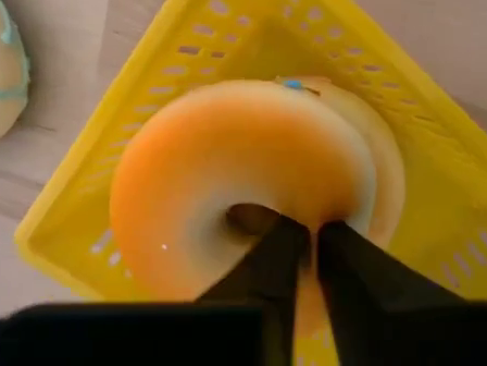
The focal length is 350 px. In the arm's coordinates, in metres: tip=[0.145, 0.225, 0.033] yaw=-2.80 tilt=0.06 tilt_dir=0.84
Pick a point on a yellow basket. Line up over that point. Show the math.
Yellow basket: at (453, 202)
Spot straight below the gripper: (308, 166)
Offset right in the picture ~ 0.063 m
Offset up in the picture ~ -0.013 m
Picture right, in the arm's axes = (cos(yaw), sin(yaw)) = (cos(-2.80), sin(-2.80)) = (-0.942, -0.335)
Picture up, in the arm's axes = (-sin(yaw), cos(yaw)) = (0.335, -0.942)
Move = offset right * picture right + offset up * picture up = 0.063 * (-0.942, -0.335) + (-0.013) * (0.335, -0.942) = (-0.064, -0.009) m
New position = tip + move = (0.145, 0.225) + (-0.064, -0.009) = (0.081, 0.216) m
Length of the move = sqrt((-0.064)**2 + (-0.009)**2) = 0.065 m
Lined up already (within 0.02 m)? 0.065 >= 0.02, so no
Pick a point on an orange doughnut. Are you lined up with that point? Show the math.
Orange doughnut: at (247, 181)
Spot straight below the gripper: (308, 166)
Offset right in the picture ~ -0.018 m
Offset up in the picture ~ 0.020 m, ignoring height (the point only appears below the landing spot because of the viewpoint)
Picture right, in the arm's axes = (cos(yaw), sin(yaw)) = (cos(-2.80), sin(-2.80)) = (-0.942, -0.335)
Picture up, in the arm's axes = (-sin(yaw), cos(yaw)) = (0.335, -0.942)
Move = offset right * picture right + offset up * picture up = -0.018 * (-0.942, -0.335) + 0.020 * (0.335, -0.942) = (0.024, -0.013) m
New position = tip + move = (0.145, 0.225) + (0.024, -0.013) = (0.169, 0.212) m
Length of the move = sqrt(0.024**2 + (-0.013)**2) = 0.027 m
Lined up (within 0.02 m)? 0.027 >= 0.02, so no
